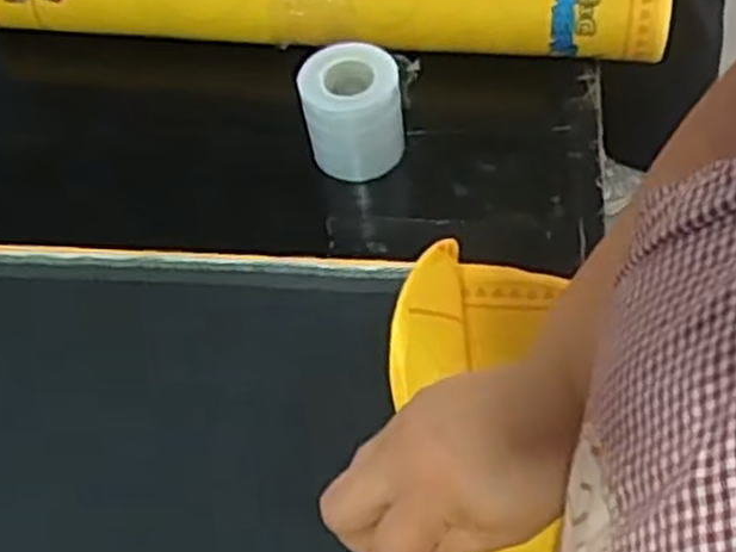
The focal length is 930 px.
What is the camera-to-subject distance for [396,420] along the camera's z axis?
425 millimetres

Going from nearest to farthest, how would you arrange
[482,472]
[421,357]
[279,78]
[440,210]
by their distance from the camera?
1. [482,472]
2. [421,357]
3. [440,210]
4. [279,78]

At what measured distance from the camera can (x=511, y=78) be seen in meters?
0.662

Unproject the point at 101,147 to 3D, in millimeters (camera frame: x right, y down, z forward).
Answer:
(-187, -91, 668)

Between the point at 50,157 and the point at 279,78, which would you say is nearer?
the point at 50,157

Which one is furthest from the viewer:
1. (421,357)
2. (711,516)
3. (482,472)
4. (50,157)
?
(50,157)

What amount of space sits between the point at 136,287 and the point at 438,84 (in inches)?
10.23

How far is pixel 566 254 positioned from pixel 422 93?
0.583ft

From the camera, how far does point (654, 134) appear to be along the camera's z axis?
1.405 meters

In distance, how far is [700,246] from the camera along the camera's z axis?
9.73 inches

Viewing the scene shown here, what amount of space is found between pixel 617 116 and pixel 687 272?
1.208 metres

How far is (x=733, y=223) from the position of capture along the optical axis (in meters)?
0.239

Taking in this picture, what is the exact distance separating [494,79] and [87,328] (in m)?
0.326

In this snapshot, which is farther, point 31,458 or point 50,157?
point 50,157

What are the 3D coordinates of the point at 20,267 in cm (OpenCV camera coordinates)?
(-21.2, -0.5, 58.2)

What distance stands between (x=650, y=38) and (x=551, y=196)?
0.134 meters

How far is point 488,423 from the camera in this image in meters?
0.387

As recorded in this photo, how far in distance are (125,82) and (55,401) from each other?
0.334 metres

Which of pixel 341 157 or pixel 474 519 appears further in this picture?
pixel 341 157

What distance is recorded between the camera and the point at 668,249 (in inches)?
10.30

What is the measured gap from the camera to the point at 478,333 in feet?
1.736

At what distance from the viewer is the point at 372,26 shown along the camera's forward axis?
26.20 inches

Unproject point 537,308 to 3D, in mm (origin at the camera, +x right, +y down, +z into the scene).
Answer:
(97, 18, 527)
